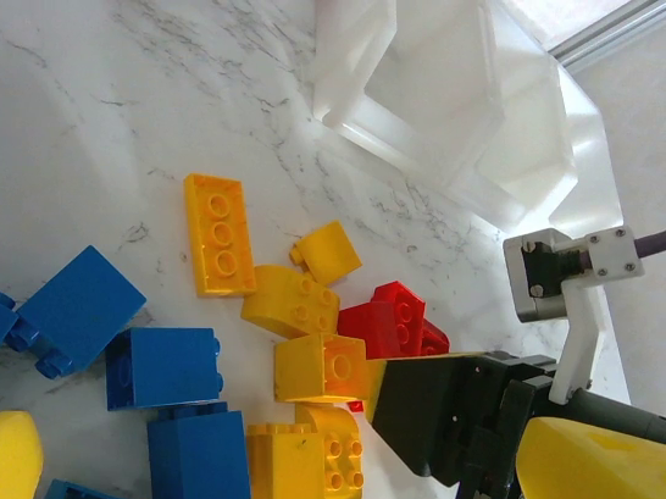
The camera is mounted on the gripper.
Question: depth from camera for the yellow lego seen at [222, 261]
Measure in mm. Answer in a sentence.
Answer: Along the camera's viewing axis, the yellow lego seen at [222, 261] is 252 millimetres out.

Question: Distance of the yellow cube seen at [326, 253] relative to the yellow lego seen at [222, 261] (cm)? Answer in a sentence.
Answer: From the yellow lego seen at [222, 261] to the yellow cube seen at [326, 253] it is 6.6 centimetres.

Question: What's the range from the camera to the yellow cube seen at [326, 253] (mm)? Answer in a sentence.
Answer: From where the picture was taken, the yellow cube seen at [326, 253] is about 284 millimetres away.

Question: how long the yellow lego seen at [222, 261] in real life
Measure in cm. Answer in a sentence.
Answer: The longest side of the yellow lego seen at [222, 261] is approximately 6.5 centimetres.

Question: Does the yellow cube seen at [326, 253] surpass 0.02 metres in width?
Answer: yes

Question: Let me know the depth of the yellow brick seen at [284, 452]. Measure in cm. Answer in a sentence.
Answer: From the lens, the yellow brick seen at [284, 452] is about 22.0 centimetres away.

